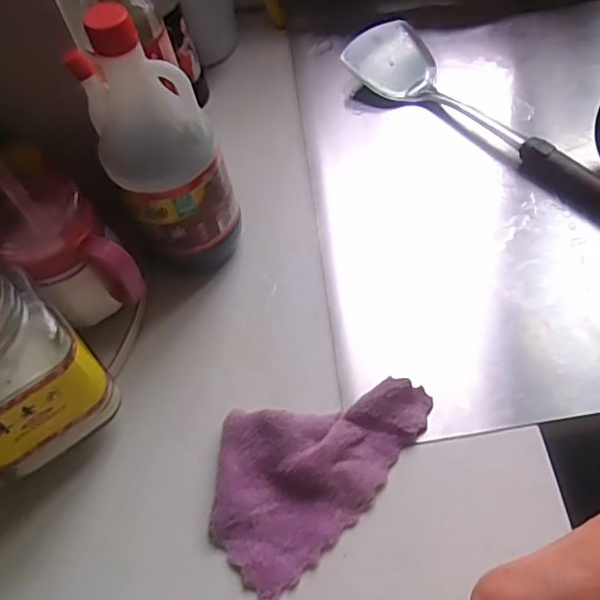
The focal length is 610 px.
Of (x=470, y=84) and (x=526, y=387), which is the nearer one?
(x=526, y=387)

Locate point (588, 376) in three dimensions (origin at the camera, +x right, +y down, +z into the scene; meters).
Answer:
(0.223, 0.059, 0.447)

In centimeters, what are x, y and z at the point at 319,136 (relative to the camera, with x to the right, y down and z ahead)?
(2.2, -17.1, 64.3)

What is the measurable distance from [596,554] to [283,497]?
210mm

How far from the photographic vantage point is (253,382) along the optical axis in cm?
50.3

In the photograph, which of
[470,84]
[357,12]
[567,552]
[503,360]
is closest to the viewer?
[567,552]

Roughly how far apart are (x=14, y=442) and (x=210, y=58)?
473mm

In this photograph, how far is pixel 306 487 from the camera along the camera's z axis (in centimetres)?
42.2

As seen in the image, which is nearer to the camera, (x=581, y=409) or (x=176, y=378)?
(x=581, y=409)

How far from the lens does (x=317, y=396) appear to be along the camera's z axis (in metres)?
0.47

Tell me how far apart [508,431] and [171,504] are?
25.1 cm

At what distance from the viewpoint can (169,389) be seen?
1.671ft

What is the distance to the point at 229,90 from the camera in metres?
0.69

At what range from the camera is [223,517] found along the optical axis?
1.380 feet

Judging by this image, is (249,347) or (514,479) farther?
(249,347)

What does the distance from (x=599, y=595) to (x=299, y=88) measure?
1.914 ft

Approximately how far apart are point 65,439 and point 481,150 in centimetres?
45.5

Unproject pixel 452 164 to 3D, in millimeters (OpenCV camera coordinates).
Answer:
(157, -139, 612)

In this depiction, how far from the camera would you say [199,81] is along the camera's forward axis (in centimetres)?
67.4

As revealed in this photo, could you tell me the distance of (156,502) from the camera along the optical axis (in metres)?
0.45

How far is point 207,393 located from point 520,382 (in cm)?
25.0

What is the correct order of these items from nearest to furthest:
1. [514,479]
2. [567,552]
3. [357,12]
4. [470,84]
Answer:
[567,552] < [514,479] < [470,84] < [357,12]

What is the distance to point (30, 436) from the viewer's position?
0.42 metres
